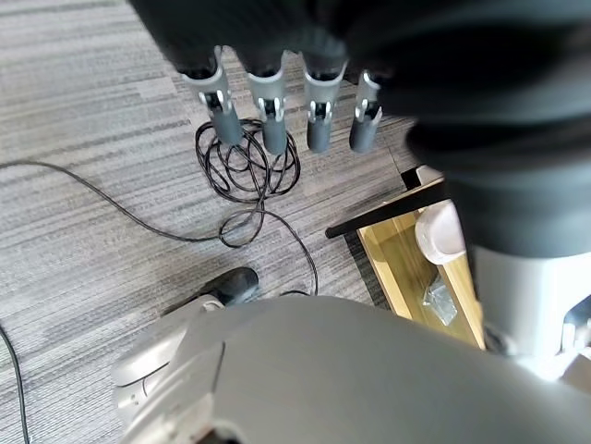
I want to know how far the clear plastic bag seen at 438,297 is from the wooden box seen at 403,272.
4.1 inches

